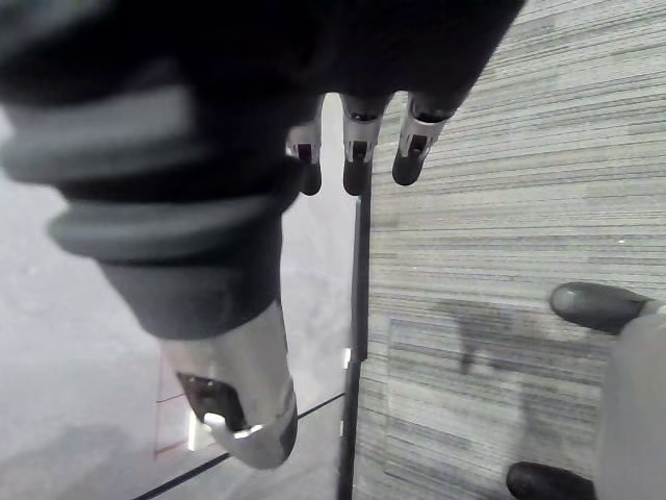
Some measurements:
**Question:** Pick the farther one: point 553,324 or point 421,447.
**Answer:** point 421,447

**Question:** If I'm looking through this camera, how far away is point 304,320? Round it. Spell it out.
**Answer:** twenty-two inches

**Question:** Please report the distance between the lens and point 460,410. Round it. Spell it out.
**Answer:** twenty-three inches

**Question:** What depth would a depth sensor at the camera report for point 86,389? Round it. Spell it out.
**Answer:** eleven inches

